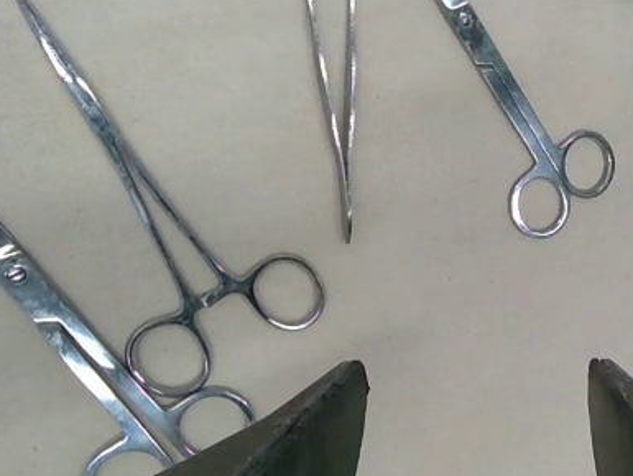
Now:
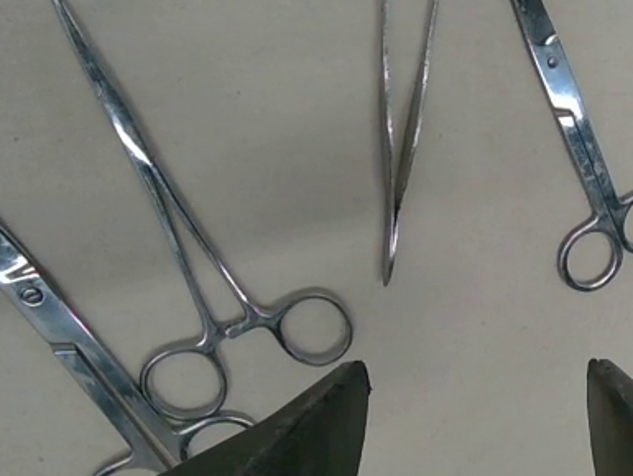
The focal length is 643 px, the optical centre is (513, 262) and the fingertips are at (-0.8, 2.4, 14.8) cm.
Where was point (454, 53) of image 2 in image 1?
[377, 22]
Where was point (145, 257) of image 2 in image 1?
[119, 231]
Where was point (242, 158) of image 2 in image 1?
[199, 131]
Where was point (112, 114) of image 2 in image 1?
[78, 98]
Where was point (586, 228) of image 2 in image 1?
[528, 175]
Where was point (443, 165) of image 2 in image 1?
[384, 125]
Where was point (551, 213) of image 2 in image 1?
[493, 163]
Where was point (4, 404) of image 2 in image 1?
out of view
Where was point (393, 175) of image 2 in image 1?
[339, 139]
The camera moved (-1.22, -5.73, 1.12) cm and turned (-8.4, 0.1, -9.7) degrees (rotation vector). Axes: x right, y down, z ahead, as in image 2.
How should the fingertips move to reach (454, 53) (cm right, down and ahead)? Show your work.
Same point in image 1: (377, 22)
Lens distortion: small
Corrected for the turn = (377, 22) rotated by (8.4, -0.1, 9.7) degrees = (420, -114)
Disparity in y = -114 - 53 = -167 px
Pixels from centre = -114 - 262 = -376 px
Depth = (focal length · move down - pixels from centre · move ahead) / disparity = (643 · (-5.73) - (-376) · 1.12) / (-167) = (-3684.39 - (-421.12)) / (-167) = -3263.27 / (-167) = 19.5 cm
Right of the camera = (x - centre x) · depth / focal length = (454 - 513) · 19.5 / 643 = -1.8 cm
Down from the camera = (y - centre y) · depth / focal length = (53 - 262) · 19.5 / 643 = -6.3 cm
From the fingertips = (right, down, depth) - fingertips = (-1.8, -6.3, 19.5) - (-0.8, 2.4, 14.8) = (-1.0, -8.7, 4.7) cm
If I closed now, would that point be between the fingertips? no
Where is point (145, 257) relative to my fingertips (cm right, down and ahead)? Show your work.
Same point in image 1: (119, 231)
Lens distortion: small
Corrected for the turn = (119, 231) rotated by (8.4, -0.1, 9.7) degrees = (126, 67)
Disparity in y = 67 - 257 = -190 px
Pixels from centre = 67 - 262 = -195 px
Depth = (focal length · move down - pixels from centre · move ahead) / disparity = (643 · (-5.73) - (-195) · 1.12) / (-190) = (-3684.39 - (-218.4)) / (-190) = -3465.99 / (-190) = 18.2 cm
Right of the camera = (x - centre x) · depth / focal length = (145 - 513) · 18.2 / 643 = -10.4 cm
Down from the camera = (y - centre y) · depth / focal length = (257 - 262) · 18.2 / 643 = -0.1 cm
From the fingertips = (right, down, depth) - fingertips = (-10.4, -0.1, 18.2) - (-0.8, 2.4, 14.8) = (-9.6, -2.5, 3.4) cm
If I closed now, would that point be between the fingertips? no
